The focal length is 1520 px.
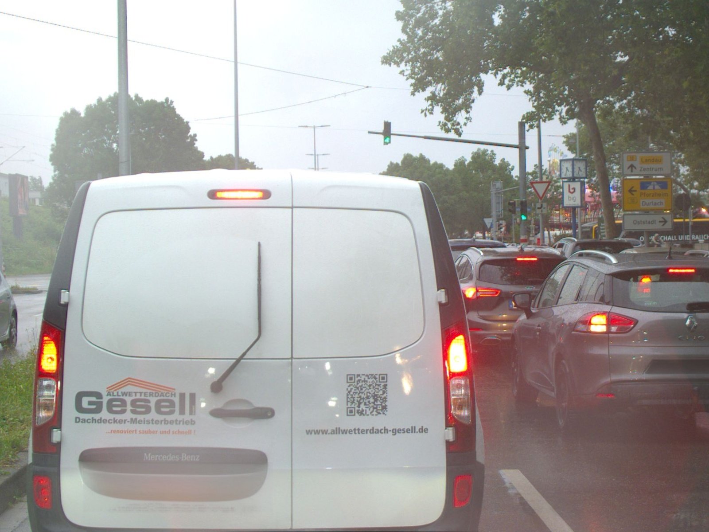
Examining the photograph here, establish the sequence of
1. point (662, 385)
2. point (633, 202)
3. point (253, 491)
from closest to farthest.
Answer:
point (253, 491) < point (662, 385) < point (633, 202)

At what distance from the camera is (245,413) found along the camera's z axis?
5.48m

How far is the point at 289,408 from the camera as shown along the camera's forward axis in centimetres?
548

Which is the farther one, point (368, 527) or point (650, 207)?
point (650, 207)

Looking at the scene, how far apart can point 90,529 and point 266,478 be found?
66 centimetres

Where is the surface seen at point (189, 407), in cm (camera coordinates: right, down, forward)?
(-60, 51, 549)

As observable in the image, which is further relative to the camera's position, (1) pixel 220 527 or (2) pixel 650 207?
(2) pixel 650 207

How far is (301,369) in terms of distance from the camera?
5481mm

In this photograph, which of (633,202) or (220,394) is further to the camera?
(633,202)

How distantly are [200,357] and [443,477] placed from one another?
3.22 ft

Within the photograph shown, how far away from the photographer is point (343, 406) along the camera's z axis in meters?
5.50

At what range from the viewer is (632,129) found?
4360 cm

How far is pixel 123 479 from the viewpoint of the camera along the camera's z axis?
5.50 m

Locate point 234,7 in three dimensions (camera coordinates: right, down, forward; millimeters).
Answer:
(-429, -917, 5427)

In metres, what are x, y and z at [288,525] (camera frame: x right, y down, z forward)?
(-0.24, 0.92, 5.45)

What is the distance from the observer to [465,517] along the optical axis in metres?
5.50

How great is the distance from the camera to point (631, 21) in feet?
124

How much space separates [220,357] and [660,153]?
3931 cm

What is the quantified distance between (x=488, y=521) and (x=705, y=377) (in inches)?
246

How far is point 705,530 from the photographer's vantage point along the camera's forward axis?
11.3 m

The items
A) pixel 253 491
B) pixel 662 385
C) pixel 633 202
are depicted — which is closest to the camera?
pixel 253 491

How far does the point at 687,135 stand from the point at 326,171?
151 ft

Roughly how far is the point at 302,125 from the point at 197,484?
1.33 meters
